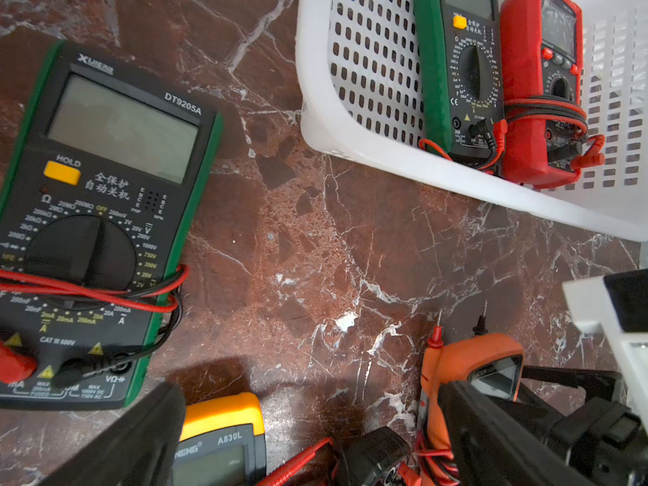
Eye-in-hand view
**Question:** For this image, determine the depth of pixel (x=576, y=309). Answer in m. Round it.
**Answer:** Approximately 0.18 m.

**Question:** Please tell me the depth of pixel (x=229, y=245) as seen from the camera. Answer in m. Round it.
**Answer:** Its depth is about 0.19 m.

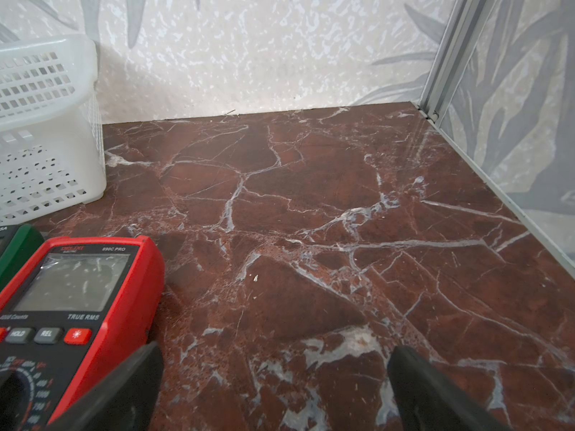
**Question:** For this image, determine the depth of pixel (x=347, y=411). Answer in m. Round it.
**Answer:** Approximately 0.14 m.

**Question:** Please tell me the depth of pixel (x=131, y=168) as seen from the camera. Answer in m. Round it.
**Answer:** Its depth is about 0.30 m.

